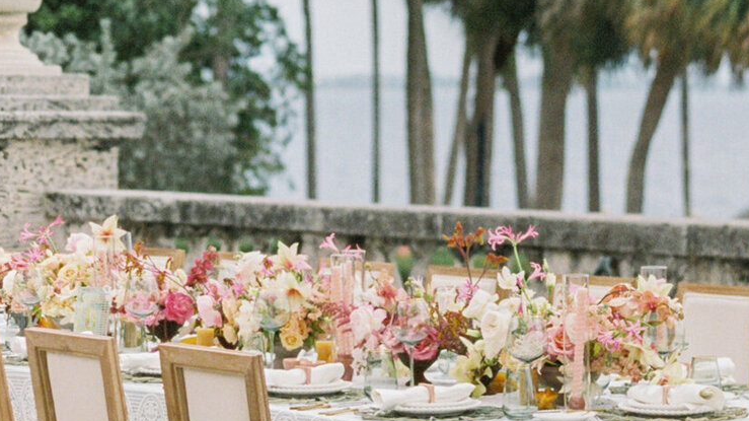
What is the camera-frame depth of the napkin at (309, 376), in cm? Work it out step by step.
Opposite edges: (264, 378), (343, 377)
Physical size across the line of sight ≈ 22.4 cm
Size in the image = √((343 − 264)² + (378 − 377)²) = 79 px
Focal length ≈ 2400 px
Depth = focal length × physical size ÷ size in the image = 2400 × 22.4 ÷ 79 = 680.5 cm
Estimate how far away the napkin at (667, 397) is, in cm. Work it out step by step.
Opposite edges: (623, 399), (726, 399)
Physical size across the line of sight ≈ 27.3 cm
Size in the image = 726 − 623 = 103 px
Depth = focal length × physical size ÷ size in the image = 2400 × 27.3 ÷ 103 = 636.1 cm
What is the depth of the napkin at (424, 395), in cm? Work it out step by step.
Opposite edges: (371, 398), (473, 391)
Physical size across the line of sight ≈ 27.0 cm
Size in the image = √((473 − 371)² + (398 − 391)²) = 102 px
Depth = focal length × physical size ÷ size in the image = 2400 × 27.0 ÷ 102 = 635.3 cm
